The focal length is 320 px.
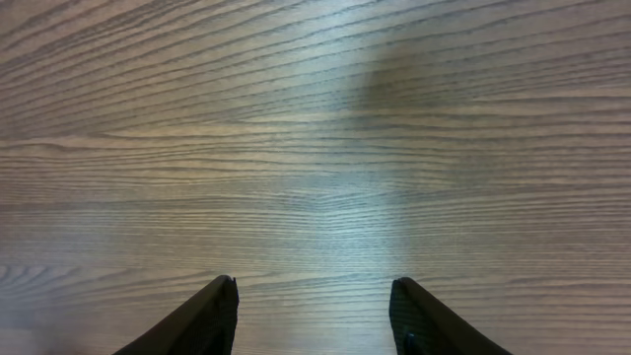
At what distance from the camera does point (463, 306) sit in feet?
1.012

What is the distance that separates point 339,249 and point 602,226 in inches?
8.40

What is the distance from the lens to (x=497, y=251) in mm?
277

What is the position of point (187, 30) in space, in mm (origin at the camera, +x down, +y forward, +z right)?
(-112, 244, -96)

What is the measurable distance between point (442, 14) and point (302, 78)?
4.12 inches

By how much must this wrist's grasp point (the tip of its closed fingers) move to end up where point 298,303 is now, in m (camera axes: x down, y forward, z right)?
(0.103, 0.253, -0.016)

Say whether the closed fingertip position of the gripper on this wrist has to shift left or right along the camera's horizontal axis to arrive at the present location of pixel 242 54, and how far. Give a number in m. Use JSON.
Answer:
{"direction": "left", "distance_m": 0.054}

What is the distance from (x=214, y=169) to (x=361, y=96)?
0.147 metres

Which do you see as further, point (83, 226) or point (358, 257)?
point (83, 226)

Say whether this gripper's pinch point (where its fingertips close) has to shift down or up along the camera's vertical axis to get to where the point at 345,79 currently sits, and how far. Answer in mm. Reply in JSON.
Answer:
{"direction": "up", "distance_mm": 107}

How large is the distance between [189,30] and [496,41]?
0.721 feet

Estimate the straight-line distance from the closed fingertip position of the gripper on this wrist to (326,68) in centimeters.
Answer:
18.3

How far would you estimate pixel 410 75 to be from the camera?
0.751 feet

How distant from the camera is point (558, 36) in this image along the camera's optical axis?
203mm

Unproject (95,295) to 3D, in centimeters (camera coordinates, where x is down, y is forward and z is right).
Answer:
(15.3, 40.7, -28.0)

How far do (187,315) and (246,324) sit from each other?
13.69 inches

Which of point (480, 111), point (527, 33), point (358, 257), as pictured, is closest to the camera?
point (527, 33)

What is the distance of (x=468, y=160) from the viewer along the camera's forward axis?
247mm

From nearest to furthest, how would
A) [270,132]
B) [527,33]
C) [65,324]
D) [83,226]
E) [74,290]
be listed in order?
1. [527,33]
2. [270,132]
3. [83,226]
4. [74,290]
5. [65,324]

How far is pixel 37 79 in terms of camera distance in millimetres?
286

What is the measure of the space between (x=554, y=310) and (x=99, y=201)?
0.462m

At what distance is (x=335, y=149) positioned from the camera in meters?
0.263

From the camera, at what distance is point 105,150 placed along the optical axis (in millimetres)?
306

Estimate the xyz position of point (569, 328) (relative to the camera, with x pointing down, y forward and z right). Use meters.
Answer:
(0.143, 0.297, 0.241)

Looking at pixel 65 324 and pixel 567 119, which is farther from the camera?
pixel 65 324

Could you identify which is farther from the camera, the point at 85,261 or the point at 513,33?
the point at 85,261

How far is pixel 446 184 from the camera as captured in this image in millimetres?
259
